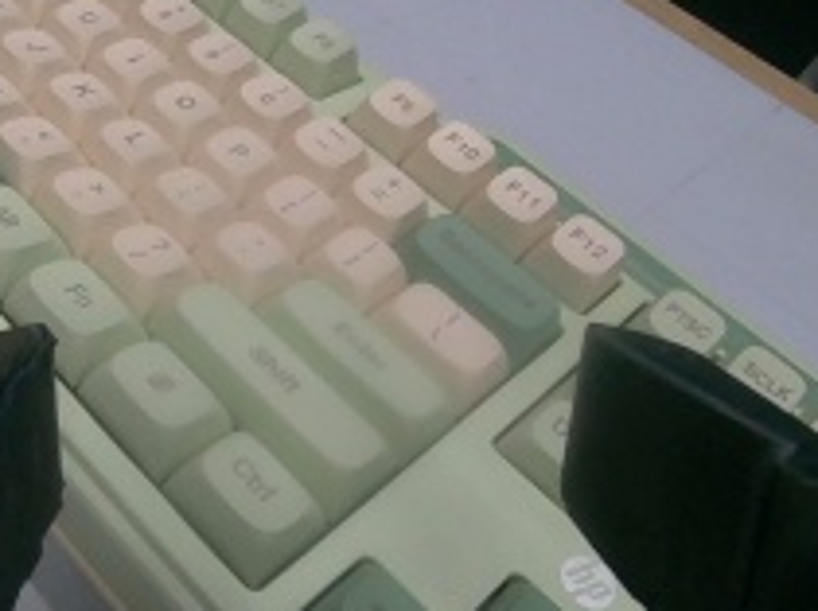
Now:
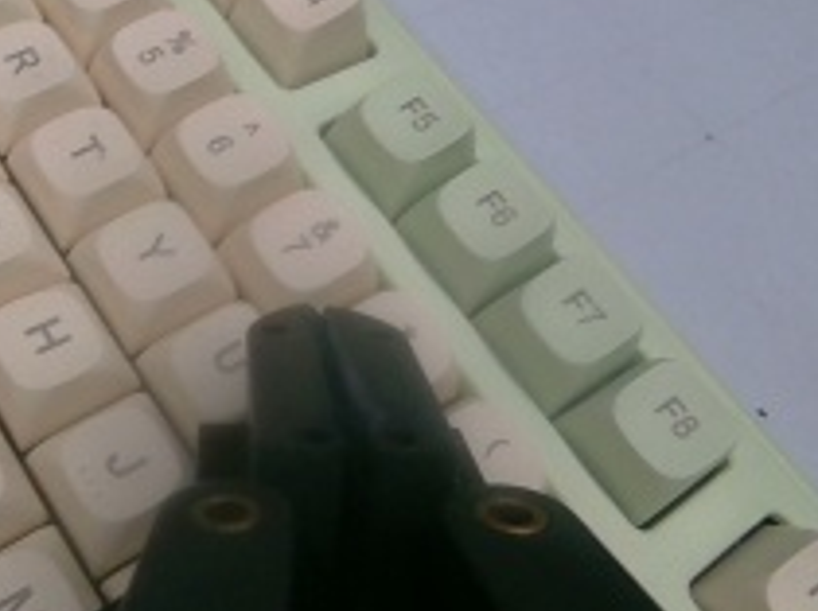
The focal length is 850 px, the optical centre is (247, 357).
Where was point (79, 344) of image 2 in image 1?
[7, 8]
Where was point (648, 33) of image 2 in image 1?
out of view
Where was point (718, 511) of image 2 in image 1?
[356, 94]
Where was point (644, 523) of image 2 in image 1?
[316, 97]
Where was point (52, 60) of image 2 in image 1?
out of view
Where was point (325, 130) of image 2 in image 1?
out of view
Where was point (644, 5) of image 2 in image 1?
out of view
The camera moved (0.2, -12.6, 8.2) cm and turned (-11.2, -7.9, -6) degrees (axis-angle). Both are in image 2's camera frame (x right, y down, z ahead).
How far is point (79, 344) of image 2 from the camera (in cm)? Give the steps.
Match in image 1: (7, 8)
Lens distortion: small
With the camera's turn undone = (7, 8) rotated by (11.2, 7.9, 6) degrees = (160, -212)
Parallax in y = -212 - 344 = -556 px
Pixels from centre = -212 - 357 = -569 px
Depth = (focal length × move down - pixels from centre × move ahead) / parallax = (850 × (-12.6) - (-569) × 8.2) / (-556) = (-10710 - (-4665.8)) / (-556) = -6044.2 / (-556) = 10.9 cm
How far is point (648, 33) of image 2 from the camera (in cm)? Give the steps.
Match in image 1: out of view, so can't triangulate
Depth ≈ 21.4 cm
